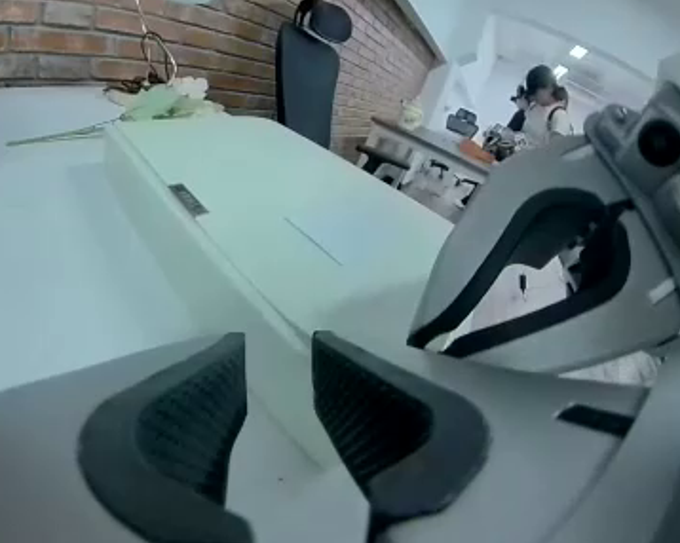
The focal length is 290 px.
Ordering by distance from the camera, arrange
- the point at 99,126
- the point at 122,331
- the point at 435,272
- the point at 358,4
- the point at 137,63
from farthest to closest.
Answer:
the point at 358,4 → the point at 137,63 → the point at 99,126 → the point at 122,331 → the point at 435,272

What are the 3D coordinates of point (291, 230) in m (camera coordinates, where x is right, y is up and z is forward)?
(-0.027, 0.023, 0.159)

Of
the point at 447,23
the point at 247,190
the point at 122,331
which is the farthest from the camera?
the point at 447,23

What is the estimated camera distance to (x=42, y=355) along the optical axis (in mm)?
103

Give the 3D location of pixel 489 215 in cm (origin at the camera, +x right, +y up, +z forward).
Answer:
(6.0, 2.0, 11.1)

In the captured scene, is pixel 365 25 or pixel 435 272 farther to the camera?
pixel 365 25

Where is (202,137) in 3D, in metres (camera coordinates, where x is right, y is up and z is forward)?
(-0.130, 0.125, 0.230)

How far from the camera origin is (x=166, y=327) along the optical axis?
15.2 cm

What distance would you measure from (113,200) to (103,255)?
73 mm

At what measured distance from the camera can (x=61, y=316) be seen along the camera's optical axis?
0.122 meters

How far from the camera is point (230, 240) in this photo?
150 millimetres

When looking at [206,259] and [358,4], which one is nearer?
[206,259]

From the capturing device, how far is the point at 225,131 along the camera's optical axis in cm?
26.1

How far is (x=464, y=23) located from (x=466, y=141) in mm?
1418

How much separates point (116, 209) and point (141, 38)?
1.996 ft

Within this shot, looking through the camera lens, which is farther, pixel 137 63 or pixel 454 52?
pixel 454 52

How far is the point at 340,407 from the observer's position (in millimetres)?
96

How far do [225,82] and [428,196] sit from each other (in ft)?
9.320

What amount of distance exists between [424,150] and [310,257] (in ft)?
5.158

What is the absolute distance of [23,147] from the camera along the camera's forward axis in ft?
0.597

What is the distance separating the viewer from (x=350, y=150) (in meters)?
1.860

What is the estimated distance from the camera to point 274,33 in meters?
0.741

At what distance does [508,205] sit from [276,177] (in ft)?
0.515
